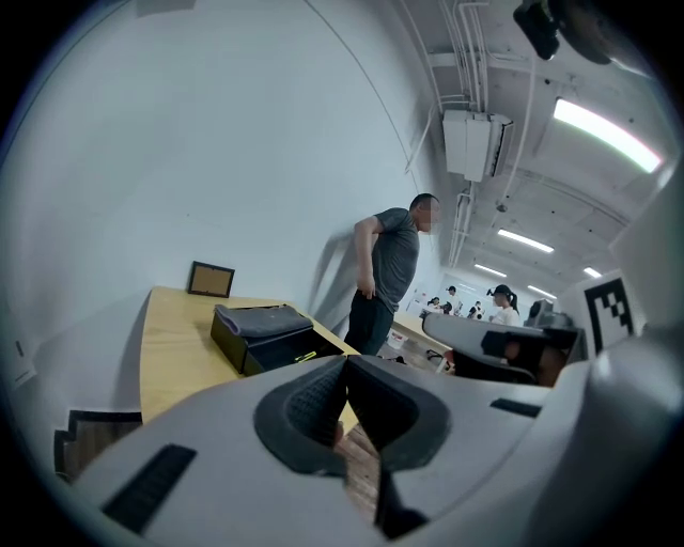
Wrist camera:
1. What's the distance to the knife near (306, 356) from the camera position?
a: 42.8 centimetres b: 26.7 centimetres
a
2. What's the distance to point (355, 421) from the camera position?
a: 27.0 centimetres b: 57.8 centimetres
a
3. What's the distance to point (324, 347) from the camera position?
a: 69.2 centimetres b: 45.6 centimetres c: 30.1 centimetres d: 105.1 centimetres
b
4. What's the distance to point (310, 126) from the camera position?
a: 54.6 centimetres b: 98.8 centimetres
a
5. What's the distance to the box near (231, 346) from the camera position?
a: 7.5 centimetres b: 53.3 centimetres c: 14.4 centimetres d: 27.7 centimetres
d
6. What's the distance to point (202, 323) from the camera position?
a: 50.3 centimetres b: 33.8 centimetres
b
